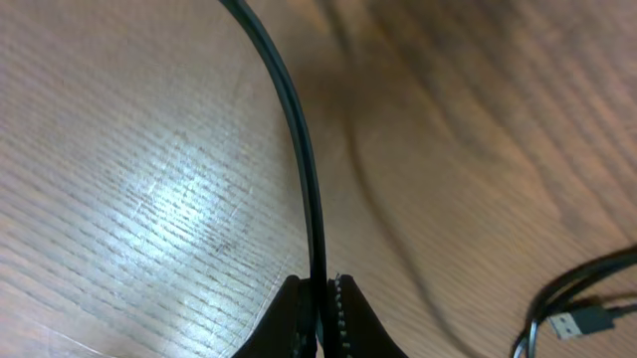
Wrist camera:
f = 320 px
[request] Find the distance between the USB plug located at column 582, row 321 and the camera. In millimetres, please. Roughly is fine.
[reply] 189
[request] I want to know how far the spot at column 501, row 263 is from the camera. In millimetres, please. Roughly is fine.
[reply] 183
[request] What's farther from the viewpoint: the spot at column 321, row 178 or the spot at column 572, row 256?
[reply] spot at column 572, row 256
